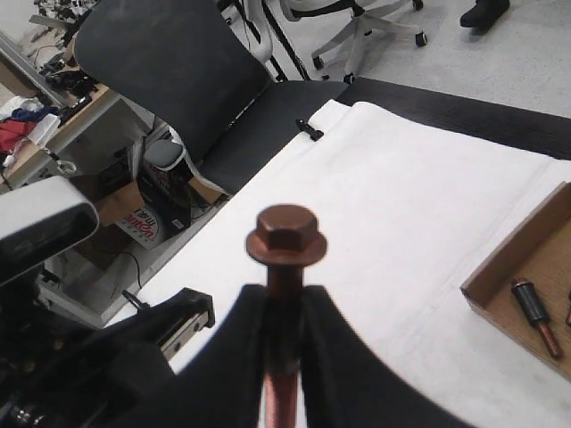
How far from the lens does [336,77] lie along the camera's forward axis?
230.2 centimetres

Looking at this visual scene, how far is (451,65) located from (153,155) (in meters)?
1.332

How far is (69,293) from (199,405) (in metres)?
2.513

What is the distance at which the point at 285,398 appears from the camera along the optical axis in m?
0.125

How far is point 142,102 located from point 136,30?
0.216 m

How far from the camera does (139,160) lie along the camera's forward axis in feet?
6.523

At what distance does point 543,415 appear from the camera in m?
0.347

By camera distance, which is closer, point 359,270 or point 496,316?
point 496,316

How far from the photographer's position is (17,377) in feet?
0.552

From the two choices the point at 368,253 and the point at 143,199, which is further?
the point at 143,199

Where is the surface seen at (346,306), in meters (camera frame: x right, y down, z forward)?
(0.069, 0.129, 0.504)

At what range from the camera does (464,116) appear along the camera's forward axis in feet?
1.992

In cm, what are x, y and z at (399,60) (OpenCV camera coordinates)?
(54.1, -64.2, 210.6)

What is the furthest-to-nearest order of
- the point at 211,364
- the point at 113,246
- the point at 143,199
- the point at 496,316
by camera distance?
the point at 113,246 > the point at 143,199 > the point at 496,316 > the point at 211,364

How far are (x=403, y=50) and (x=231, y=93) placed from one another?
39.55 inches

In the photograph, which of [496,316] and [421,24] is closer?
[496,316]

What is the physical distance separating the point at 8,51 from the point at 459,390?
1.973m

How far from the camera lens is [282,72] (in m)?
2.412

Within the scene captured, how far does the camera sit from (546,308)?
0.394 metres

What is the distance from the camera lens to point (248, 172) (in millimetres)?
1362

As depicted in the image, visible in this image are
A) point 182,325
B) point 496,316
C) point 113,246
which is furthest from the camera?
point 113,246

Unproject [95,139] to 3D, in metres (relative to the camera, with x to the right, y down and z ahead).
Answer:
(-1.048, -0.298, 2.408)

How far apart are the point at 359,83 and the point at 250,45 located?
3.621 ft
